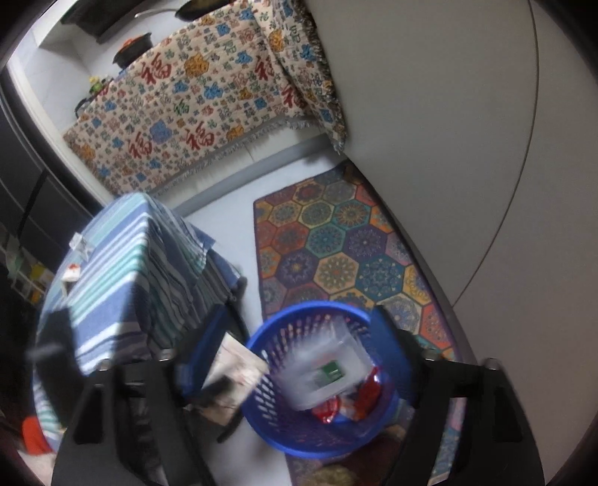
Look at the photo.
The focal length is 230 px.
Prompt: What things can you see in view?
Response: I can see a blue basket with some items in it, a patterned floor mat, a striped cloth, a patterned cloth with fringe, and a dark pan and pot.

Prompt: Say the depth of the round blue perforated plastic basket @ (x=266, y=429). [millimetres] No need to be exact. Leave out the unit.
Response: 255

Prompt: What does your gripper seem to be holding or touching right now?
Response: It looks like the blue basket, between its jaws

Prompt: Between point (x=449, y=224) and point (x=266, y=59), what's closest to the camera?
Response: point (x=449, y=224)

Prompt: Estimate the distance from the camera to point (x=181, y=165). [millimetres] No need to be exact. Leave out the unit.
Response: 822

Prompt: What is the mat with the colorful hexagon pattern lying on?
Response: The floor

